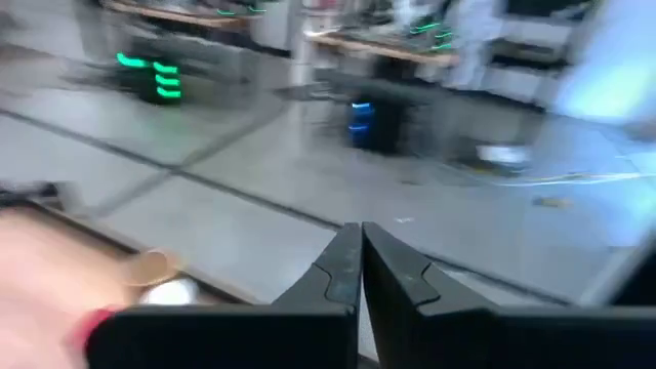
Assuming grippers parked at each side edge of the image and the closer one picks things up, will the left gripper pick up the white lid near <169, 292>?
a) no b) yes
-> b) yes
If a crop mistakenly cut the white lid near <169, 292> out of the photo, which half was kept, left or right?
a) left b) right
-> b) right
